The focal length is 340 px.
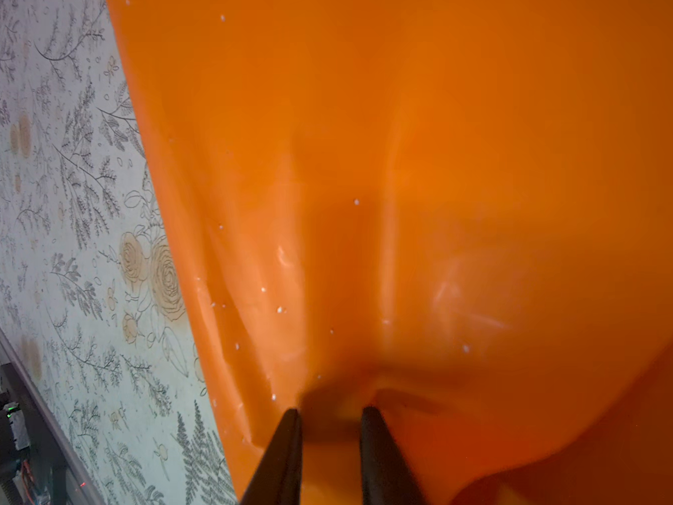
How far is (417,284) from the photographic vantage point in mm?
80

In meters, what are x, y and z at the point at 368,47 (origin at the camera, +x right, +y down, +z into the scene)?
(0.007, -0.042, 0.071)

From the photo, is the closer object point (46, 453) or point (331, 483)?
point (331, 483)

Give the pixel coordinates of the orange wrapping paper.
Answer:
(480, 154)

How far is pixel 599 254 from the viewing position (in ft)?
0.200

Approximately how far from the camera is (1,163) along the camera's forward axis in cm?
35.9

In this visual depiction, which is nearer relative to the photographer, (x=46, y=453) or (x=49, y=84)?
(x=49, y=84)

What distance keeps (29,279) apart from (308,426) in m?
0.368

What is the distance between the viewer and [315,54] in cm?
7.7

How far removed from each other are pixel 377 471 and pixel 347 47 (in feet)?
0.281

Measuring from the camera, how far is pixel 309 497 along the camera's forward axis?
0.102m

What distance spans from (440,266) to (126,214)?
7.07 inches

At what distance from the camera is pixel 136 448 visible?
0.669 feet

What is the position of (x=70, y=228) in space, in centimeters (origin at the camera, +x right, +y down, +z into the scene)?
(-19.4, -1.6, 24.1)

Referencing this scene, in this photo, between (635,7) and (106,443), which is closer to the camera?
(635,7)

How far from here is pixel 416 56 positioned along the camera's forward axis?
6.7 centimetres

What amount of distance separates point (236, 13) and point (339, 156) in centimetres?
4.7

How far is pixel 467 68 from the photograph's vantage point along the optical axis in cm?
6.3
